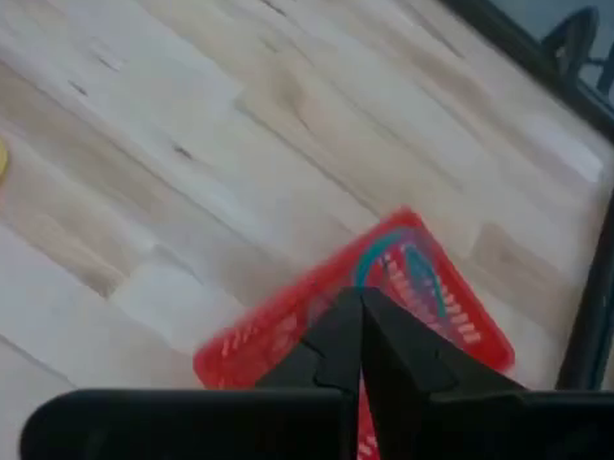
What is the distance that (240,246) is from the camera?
27.9 cm

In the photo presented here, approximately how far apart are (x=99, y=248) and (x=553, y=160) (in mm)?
393

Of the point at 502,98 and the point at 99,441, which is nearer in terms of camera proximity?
the point at 99,441

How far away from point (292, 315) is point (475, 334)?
115 millimetres

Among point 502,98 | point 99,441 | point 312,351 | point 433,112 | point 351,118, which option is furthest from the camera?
point 502,98

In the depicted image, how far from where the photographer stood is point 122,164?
0.273m

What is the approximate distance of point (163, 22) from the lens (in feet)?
1.035

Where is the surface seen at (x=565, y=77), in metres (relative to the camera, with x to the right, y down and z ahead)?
(0.258, -0.152, 0.413)

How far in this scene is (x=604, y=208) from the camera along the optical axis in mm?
396

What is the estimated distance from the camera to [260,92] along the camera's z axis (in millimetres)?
321

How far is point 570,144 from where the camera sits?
41.0cm

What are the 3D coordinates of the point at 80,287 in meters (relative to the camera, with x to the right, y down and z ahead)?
(-0.129, 0.033, 0.244)

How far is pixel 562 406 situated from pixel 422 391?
0.027 meters

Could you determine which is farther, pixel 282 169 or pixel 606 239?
pixel 606 239

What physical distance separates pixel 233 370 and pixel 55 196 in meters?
0.148

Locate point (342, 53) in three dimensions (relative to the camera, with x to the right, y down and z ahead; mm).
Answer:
(30, -149, 358)

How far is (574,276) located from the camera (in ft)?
1.173

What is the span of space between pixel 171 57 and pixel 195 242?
14.0 centimetres

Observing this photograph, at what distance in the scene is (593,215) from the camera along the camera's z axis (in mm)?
389

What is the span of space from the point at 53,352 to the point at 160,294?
0.062 m

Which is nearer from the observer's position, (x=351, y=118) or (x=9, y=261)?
(x=9, y=261)

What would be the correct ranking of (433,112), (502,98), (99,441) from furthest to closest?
(502,98)
(433,112)
(99,441)

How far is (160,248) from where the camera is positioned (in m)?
0.264
